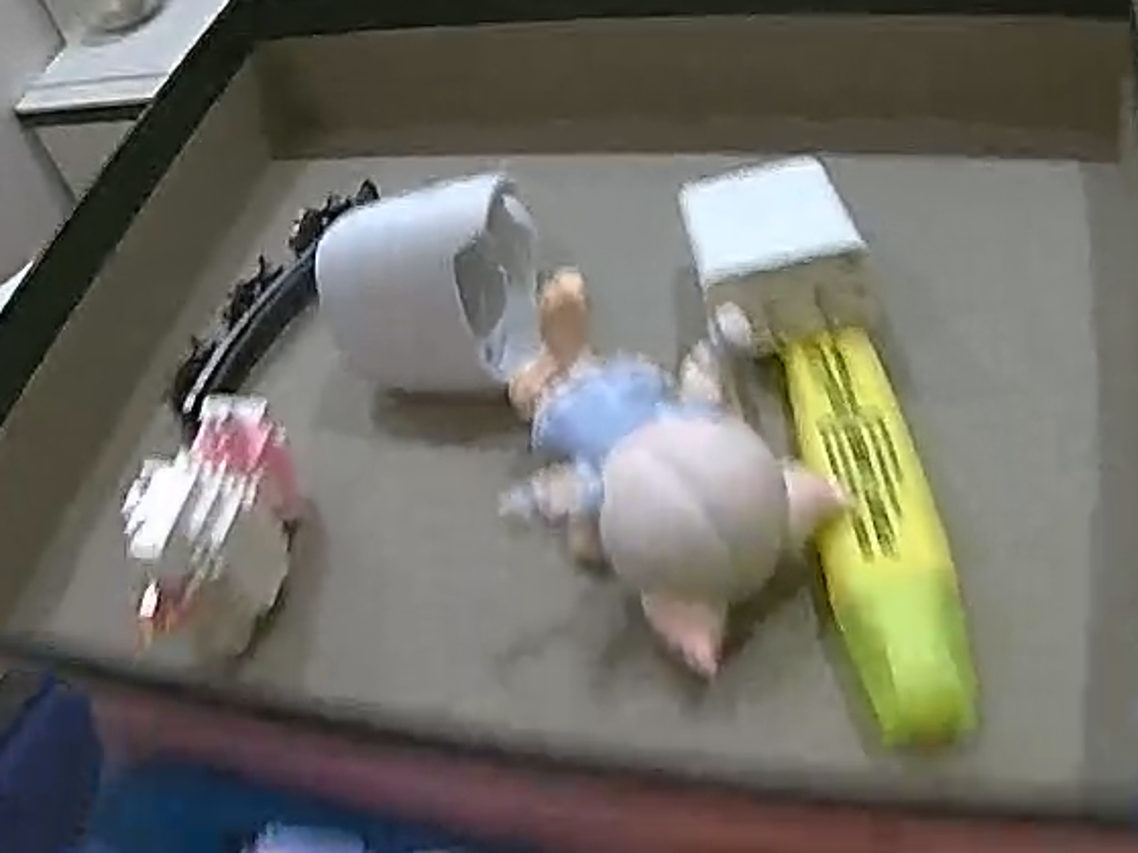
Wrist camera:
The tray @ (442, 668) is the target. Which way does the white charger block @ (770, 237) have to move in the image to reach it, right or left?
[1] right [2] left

2

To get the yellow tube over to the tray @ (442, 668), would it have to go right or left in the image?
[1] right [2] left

2

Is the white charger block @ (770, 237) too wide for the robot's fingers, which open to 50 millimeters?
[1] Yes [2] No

2

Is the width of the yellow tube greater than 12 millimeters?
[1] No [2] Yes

2

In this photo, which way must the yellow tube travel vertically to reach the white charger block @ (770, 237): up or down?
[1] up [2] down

1

